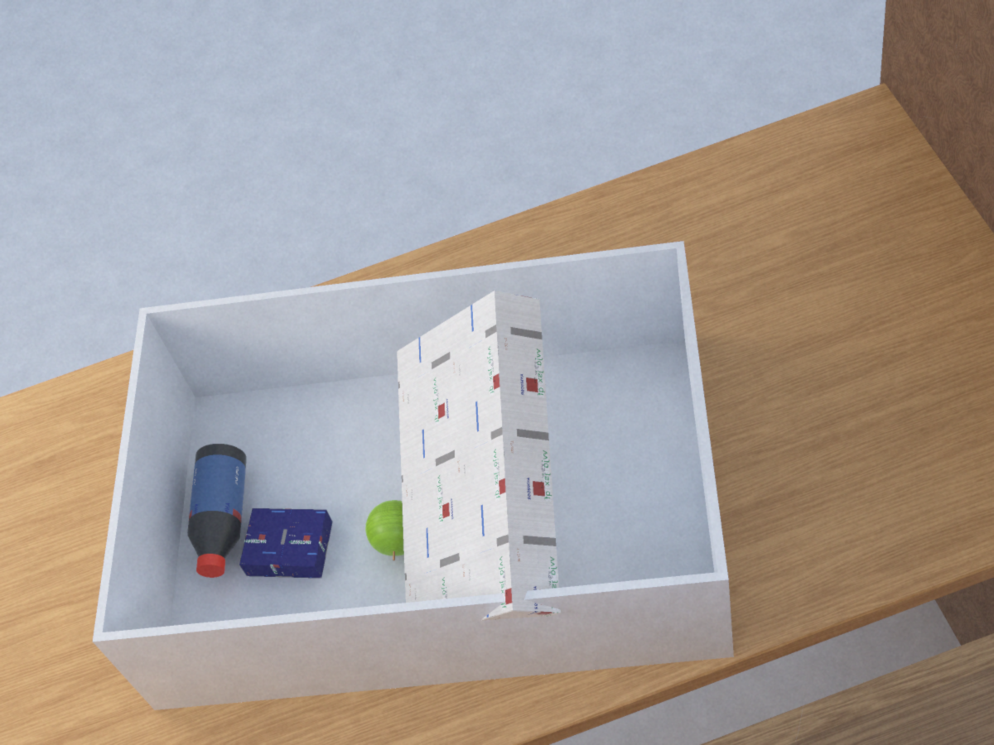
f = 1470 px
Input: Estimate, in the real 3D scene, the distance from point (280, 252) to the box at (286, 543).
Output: Approx. 1.62 m
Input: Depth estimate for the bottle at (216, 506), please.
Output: Approx. 1.60 m
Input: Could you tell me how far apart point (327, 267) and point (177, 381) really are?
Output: Approx. 1.40 m
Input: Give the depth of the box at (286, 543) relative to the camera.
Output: Approx. 1.59 m
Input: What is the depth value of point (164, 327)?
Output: Approx. 1.64 m
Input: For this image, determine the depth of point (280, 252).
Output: Approx. 3.13 m
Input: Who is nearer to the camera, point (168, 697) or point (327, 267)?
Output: Point (168, 697)
